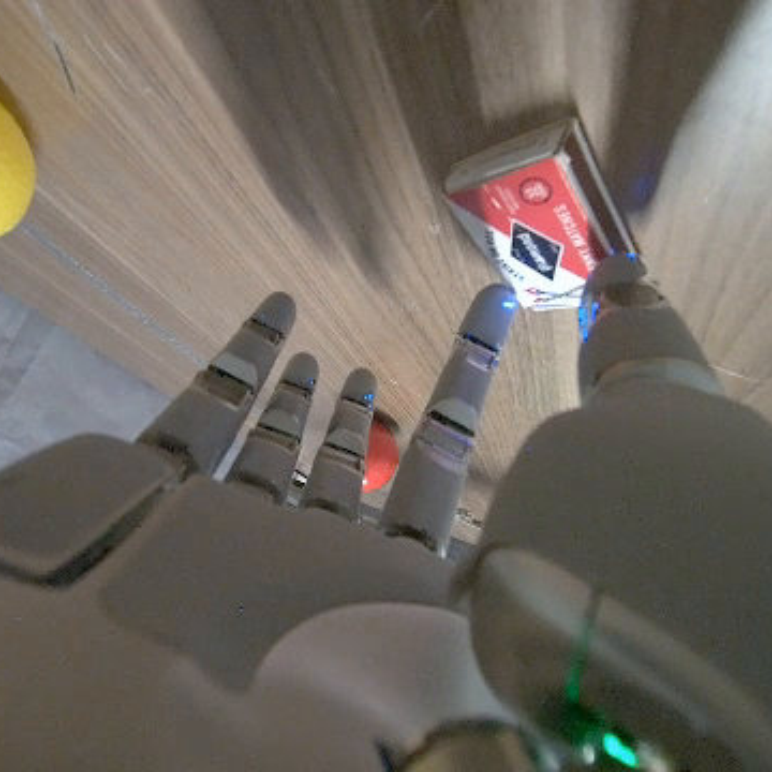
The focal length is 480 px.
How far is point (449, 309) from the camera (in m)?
0.213
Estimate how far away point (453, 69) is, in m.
0.117
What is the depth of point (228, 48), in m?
0.137
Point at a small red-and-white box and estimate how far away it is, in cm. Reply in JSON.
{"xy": [526, 191], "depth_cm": 12.5}
